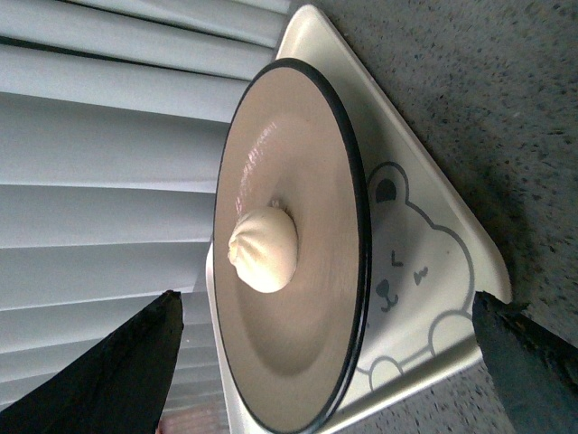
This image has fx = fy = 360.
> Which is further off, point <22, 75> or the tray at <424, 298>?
point <22, 75>
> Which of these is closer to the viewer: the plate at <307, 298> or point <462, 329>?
point <462, 329>
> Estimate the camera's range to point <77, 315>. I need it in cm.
64.2 cm
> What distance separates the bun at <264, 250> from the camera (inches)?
8.6 in
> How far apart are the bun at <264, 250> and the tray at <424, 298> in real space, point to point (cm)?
9.6 cm
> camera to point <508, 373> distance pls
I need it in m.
0.084 m
